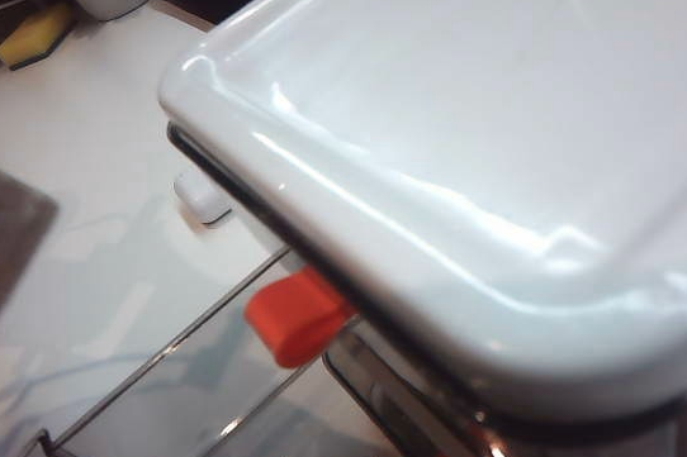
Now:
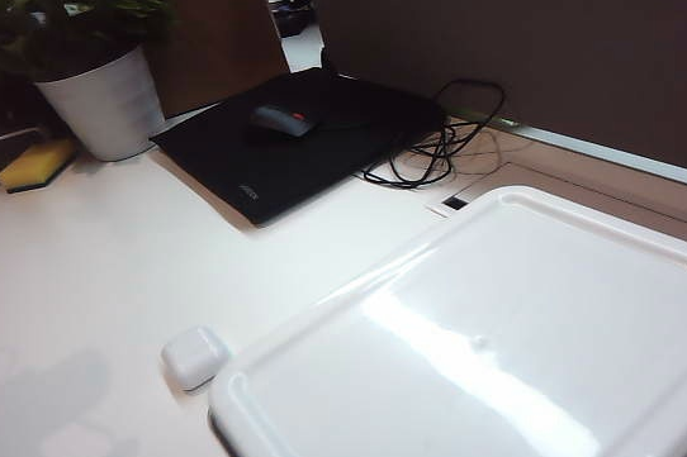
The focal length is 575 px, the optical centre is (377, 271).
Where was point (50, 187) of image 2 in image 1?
[53, 57]
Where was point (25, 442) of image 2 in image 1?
[41, 298]
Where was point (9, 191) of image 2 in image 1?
[12, 68]
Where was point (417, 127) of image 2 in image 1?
out of view
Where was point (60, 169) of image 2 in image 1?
[61, 37]
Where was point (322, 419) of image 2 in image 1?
[332, 69]
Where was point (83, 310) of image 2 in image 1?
[92, 165]
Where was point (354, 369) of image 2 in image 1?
[381, 4]
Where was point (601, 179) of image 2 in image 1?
out of view
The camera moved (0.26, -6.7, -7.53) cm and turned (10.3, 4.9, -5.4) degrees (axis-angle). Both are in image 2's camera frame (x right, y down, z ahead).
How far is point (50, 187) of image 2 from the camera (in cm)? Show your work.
In image 1: (53, 57)
Lens distortion: small
Without the rotation = (53, 57) rotated by (-10.3, -4.9, 5.4) degrees = (22, 130)
Disparity in y = 130 − 187 = -57 px
Pixels from centre = 130 − 271 = -141 px
Depth = (focal length × move down − pixels from centre × move ahead) ÷ disparity = (575 × (-6.7) − (-141) × (-7.53)) ÷ (-57) = (-3852.5 − 1061.73) ÷ (-57) = -4914.23 ÷ (-57) = 86.2 cm
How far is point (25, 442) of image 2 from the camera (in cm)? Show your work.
In image 1: (41, 298)
Lens distortion: small
Without the rotation = (41, 298) rotated by (-10.3, -4.9, 5.4) degrees = (-43, 371)
Disparity in y = 371 − 442 = -71 px
Pixels from centre = 371 − 271 = 100 px
Depth = (focal length × move down − pixels from centre × move ahead) ÷ disparity = (575 × (-6.7) − 100 × (-7.53)) ÷ (-71) = (-3852.5 − (-753)) ÷ (-71) = -3099.5 ÷ (-71) = 43.7 cm
